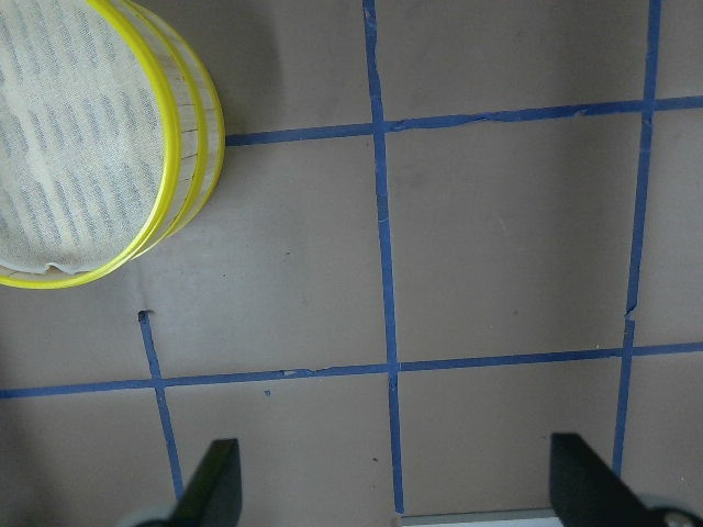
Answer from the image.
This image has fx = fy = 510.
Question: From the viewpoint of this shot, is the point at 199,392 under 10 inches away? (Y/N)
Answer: N

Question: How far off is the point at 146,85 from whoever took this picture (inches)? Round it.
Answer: 14 inches

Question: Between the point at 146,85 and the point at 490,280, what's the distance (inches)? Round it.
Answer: 13 inches

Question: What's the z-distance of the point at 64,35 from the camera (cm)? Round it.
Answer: 35 centimeters

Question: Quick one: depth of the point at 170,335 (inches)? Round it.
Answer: 20 inches

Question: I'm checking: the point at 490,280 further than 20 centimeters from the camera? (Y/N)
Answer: Y

